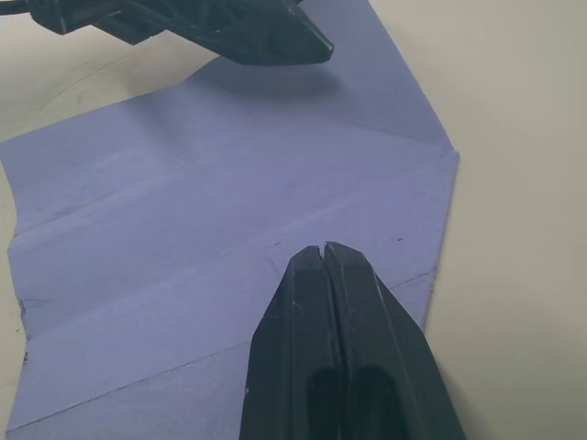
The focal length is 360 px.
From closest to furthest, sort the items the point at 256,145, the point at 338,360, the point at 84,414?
the point at 338,360, the point at 84,414, the point at 256,145

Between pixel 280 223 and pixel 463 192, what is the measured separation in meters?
0.059

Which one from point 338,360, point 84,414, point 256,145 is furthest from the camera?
point 256,145

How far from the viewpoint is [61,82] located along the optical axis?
0.175 m

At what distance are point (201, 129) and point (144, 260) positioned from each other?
2.20 inches

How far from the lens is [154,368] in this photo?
0.300 feet

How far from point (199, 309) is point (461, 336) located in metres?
0.070

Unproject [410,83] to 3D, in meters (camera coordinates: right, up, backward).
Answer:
(0.045, 0.051, -0.137)

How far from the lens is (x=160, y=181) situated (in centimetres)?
12.8

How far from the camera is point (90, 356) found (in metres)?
0.096

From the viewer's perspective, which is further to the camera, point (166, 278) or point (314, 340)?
point (166, 278)

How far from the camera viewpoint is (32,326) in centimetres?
10.5

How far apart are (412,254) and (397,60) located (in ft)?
0.275

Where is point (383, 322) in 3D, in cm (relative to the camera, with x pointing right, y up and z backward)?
(1.6, -1.9, -6.4)

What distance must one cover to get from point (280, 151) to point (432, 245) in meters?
0.061

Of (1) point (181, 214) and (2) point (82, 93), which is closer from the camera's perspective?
(1) point (181, 214)

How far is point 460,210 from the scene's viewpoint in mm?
109

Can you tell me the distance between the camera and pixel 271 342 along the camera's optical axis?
6.3 cm

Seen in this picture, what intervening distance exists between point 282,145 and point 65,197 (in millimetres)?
83

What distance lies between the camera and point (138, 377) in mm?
91

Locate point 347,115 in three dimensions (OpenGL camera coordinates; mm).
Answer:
(20, 37, -132)

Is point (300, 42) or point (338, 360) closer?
point (338, 360)

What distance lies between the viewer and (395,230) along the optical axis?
0.105 m
